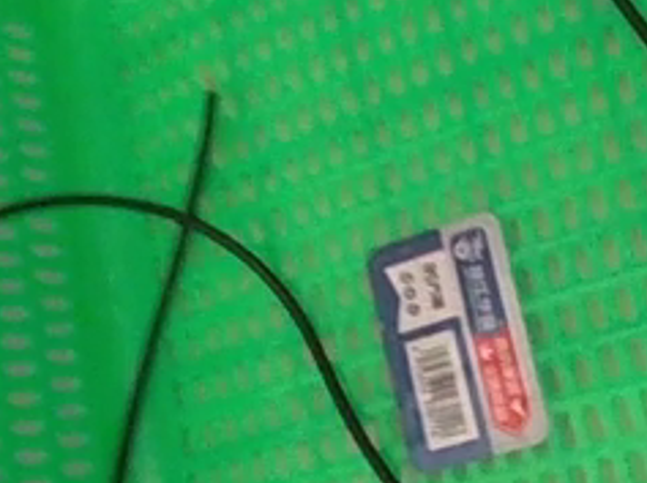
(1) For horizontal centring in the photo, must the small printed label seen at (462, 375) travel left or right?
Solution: Left
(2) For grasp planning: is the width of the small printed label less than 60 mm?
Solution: Yes
